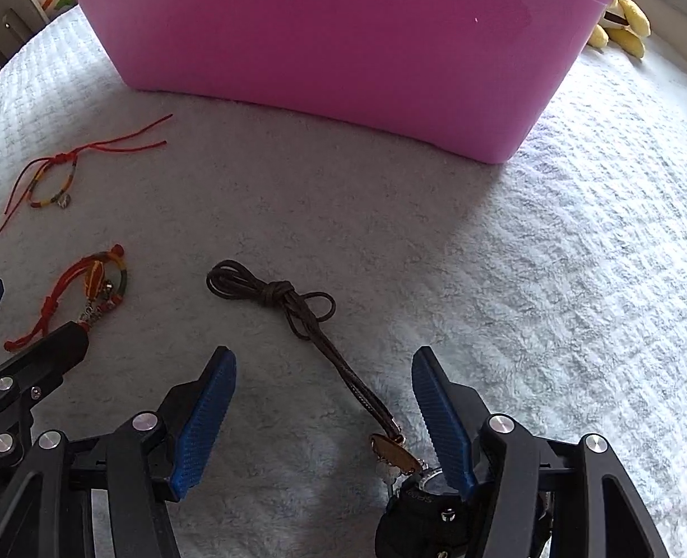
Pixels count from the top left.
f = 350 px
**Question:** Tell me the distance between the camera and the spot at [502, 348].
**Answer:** about 5.4 in

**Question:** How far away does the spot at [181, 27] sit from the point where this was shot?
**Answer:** about 5.6 in

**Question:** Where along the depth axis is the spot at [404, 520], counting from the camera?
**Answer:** about 3.5 in

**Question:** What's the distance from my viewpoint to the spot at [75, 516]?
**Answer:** about 1.7 in

